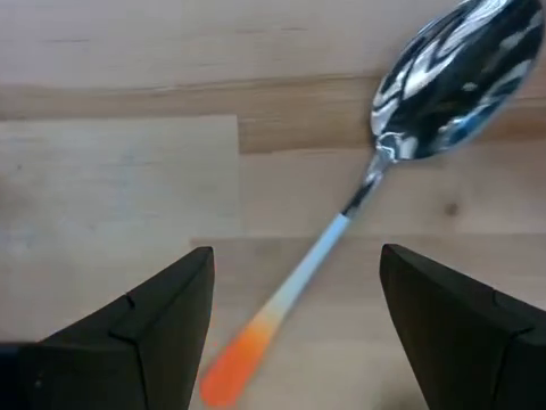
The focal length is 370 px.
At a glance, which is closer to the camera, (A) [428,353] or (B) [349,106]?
(A) [428,353]

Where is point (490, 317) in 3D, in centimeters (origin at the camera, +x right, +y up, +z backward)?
(3.8, -2.0, -6.5)

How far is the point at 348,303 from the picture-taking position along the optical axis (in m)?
0.141

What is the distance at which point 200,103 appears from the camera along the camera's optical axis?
12.3cm

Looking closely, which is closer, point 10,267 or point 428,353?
point 428,353

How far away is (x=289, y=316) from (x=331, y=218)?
4.2 centimetres

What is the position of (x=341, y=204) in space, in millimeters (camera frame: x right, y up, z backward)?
(24, 0, -130)

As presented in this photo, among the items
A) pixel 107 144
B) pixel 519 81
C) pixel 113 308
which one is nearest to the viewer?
pixel 113 308

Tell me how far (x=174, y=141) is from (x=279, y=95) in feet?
0.128

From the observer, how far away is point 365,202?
0.129m

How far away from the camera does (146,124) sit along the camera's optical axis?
0.414ft

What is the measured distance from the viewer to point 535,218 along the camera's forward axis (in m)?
0.128

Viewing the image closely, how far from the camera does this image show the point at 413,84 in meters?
0.109

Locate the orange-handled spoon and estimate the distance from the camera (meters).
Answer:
[408, 128], 0.115 meters

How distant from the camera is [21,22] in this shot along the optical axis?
0.119 metres

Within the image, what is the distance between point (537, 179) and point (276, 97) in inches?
3.61

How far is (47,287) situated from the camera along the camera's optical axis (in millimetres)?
146

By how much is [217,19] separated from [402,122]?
6.6 cm
